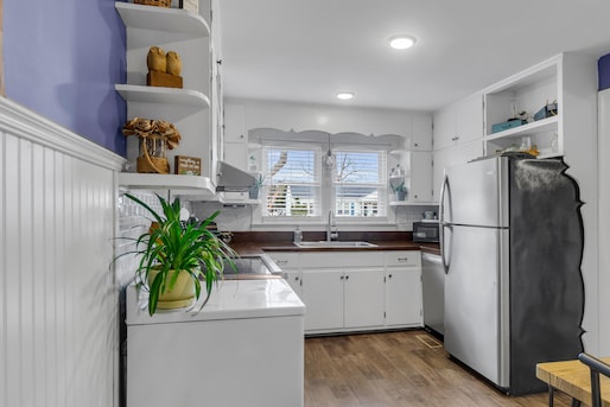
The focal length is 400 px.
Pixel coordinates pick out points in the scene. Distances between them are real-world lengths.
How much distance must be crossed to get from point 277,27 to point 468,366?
9.02 ft

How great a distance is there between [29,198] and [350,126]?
3.75m

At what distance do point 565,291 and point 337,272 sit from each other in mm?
1855

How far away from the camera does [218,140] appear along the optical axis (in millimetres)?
2671

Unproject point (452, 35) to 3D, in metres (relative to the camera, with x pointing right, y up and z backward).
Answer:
(0.93, 1.06, -2.47)

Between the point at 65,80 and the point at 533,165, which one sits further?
the point at 533,165

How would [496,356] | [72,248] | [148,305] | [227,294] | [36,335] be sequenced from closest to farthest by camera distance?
1. [36,335]
2. [72,248]
3. [148,305]
4. [227,294]
5. [496,356]

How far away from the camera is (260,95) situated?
3932 mm

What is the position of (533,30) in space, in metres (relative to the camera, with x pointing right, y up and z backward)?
(1.40, 1.06, -2.38)

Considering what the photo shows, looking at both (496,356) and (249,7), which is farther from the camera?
(496,356)

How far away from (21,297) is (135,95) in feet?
3.08

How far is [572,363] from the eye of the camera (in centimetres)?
136

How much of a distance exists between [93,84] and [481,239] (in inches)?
100.0

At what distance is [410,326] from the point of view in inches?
157

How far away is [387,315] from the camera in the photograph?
391cm

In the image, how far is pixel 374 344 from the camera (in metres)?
3.59

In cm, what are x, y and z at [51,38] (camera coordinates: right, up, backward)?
(-58, 38, -94)

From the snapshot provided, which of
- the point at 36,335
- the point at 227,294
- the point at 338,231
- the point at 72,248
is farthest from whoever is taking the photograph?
the point at 338,231

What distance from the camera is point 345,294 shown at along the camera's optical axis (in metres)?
3.83

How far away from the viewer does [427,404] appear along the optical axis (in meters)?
2.50

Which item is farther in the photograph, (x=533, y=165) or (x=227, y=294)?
(x=533, y=165)

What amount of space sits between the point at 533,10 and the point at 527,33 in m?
0.33

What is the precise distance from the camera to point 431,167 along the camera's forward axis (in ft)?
14.5
